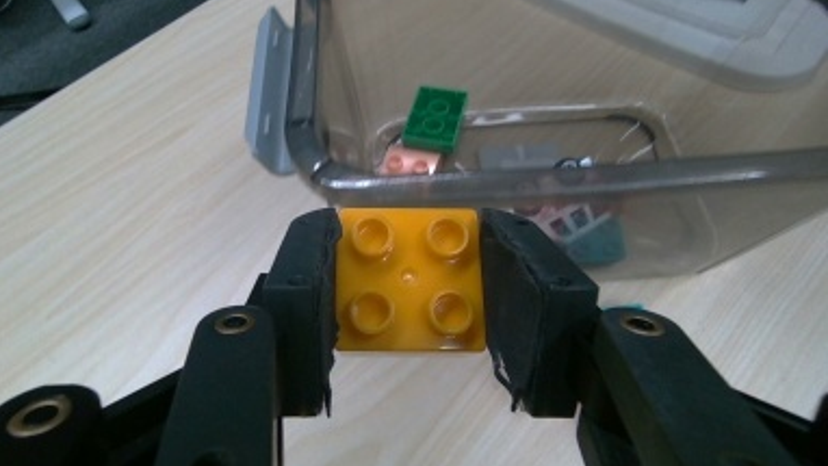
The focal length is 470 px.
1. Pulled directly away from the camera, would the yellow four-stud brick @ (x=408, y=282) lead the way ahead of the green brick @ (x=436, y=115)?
No
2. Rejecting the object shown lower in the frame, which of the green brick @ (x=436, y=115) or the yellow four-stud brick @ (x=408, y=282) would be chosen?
The green brick
